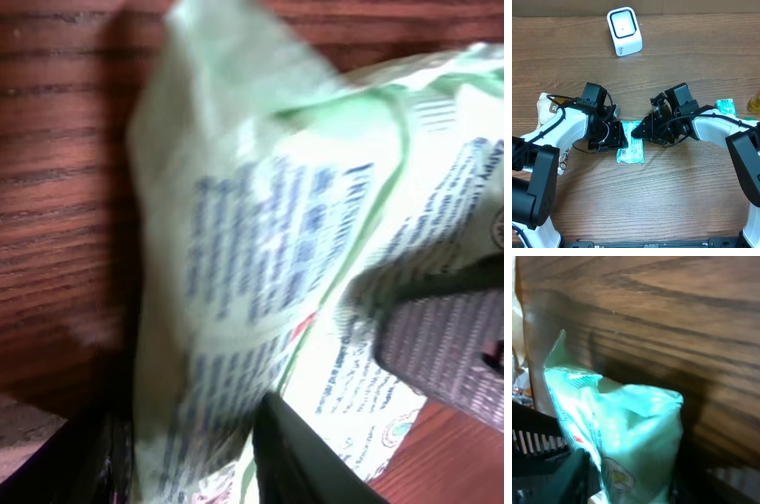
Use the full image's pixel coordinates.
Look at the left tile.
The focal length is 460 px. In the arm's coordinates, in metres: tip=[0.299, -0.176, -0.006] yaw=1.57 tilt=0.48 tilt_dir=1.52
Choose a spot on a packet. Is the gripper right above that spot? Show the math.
Packet: at (299, 240)
Spot straight below the gripper: (182, 414)
Gap right in the picture ≈ 0.015 m
Gap up in the picture ≈ 0.043 m
Picture right, in the arm's axes = (cos(yaw), sin(yaw)) = (cos(1.57), sin(1.57)) = (0.001, 1.000)
Picture up, in the arm's axes = (-sin(yaw), cos(yaw)) = (-1.000, 0.001)
Move = gap right × picture right + gap up × picture up = 0.015 × (0.001, 1.000) + 0.043 × (-1.000, 0.001) = (-0.043, 0.015) m
Goal = tip + move = (0.299, -0.176) + (-0.043, 0.015) = (0.256, -0.161) m
Distance to move = √((-0.043)² + 0.015²) = 0.046 m
Lined up (within 0.02 m)? 0.046 ≥ 0.02, so no
